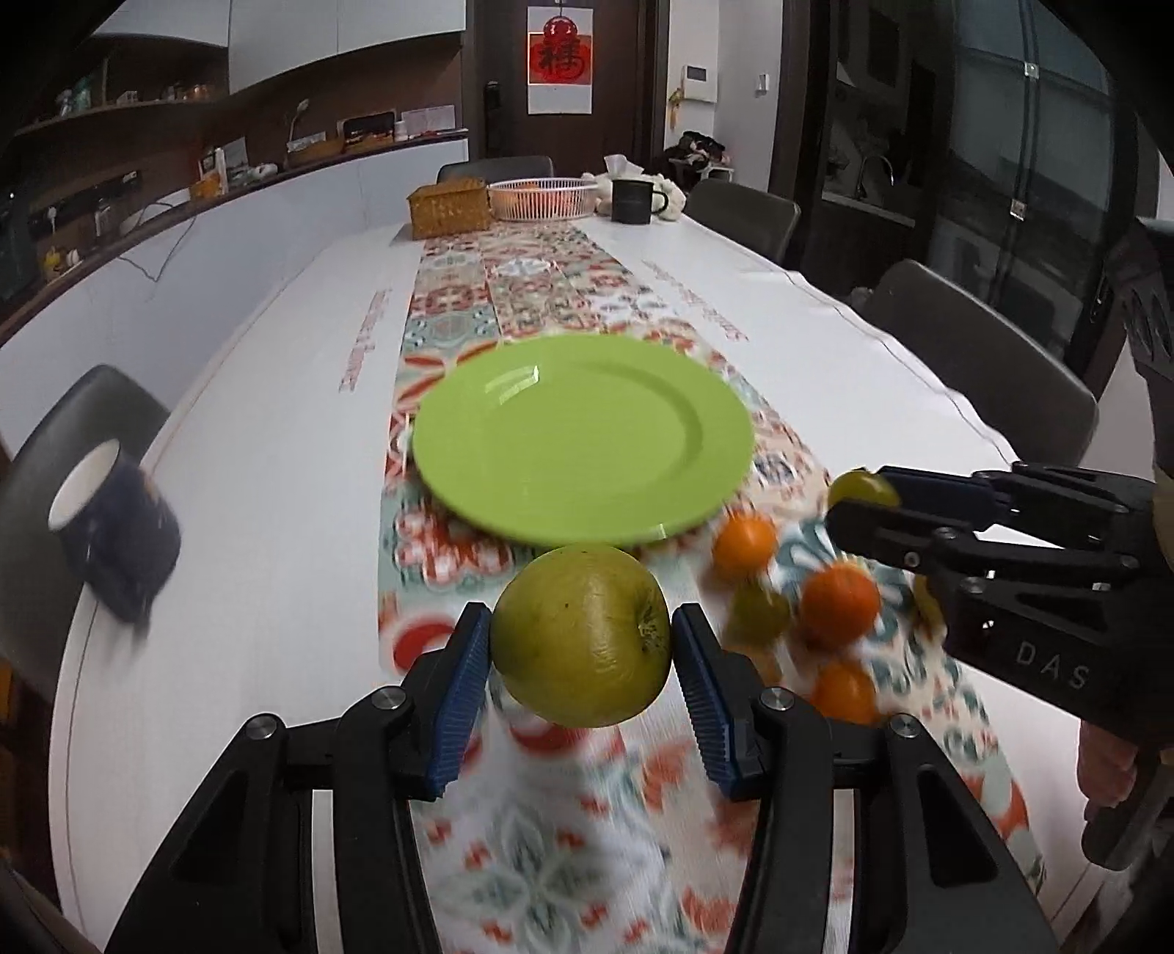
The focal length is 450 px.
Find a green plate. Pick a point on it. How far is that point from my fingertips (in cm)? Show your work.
Where the fingertips would meet: at (581, 616), depth ≈ 13.1 cm
Green plate: at (564, 439), depth ≈ 29.3 cm
Forward = object depth − fingertip depth = 29.3 − 13.1 = 16.2 cm
Right of the fingertips ≈ -1.1 cm
Down from the fingertips ≈ -7.4 cm
Total distance = √(forward² + right² + down²) = √(16.2² + (-1.1)² + (-7.4)²) = 17.8 cm
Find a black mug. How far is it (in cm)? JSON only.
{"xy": [629, 194], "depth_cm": 76.7}
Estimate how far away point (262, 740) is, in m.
0.061
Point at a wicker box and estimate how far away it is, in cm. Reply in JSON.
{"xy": [454, 207], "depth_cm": 72.2}
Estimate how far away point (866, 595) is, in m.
0.175
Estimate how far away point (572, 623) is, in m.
0.105
